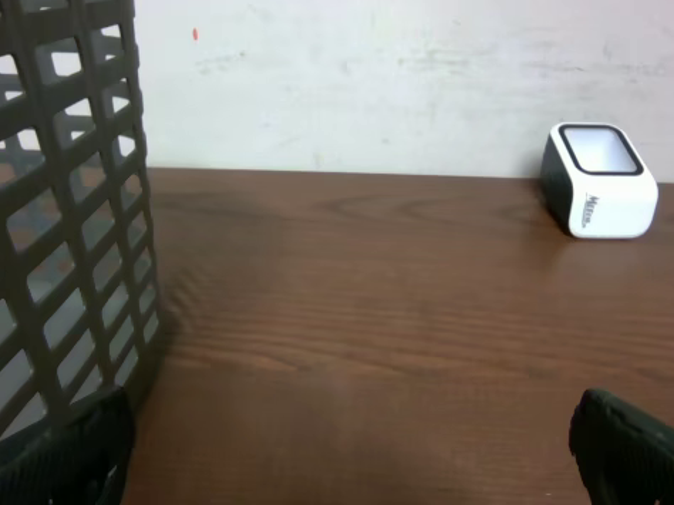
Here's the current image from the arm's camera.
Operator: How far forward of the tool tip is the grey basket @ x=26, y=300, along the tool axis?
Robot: About 0.07 metres
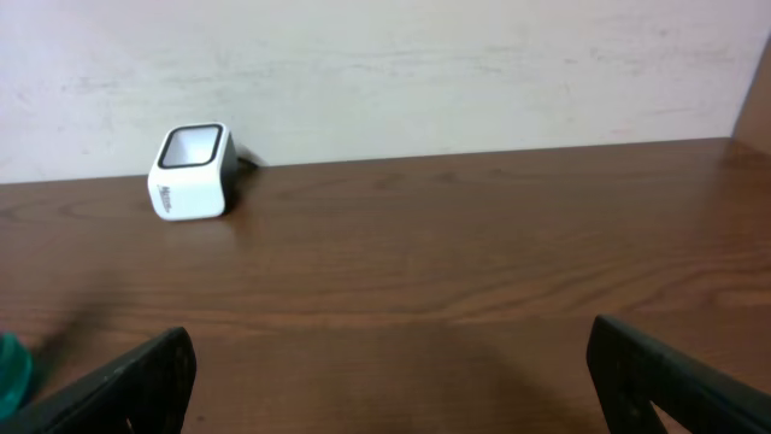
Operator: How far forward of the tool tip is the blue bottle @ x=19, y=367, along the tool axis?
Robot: About 0.14 metres
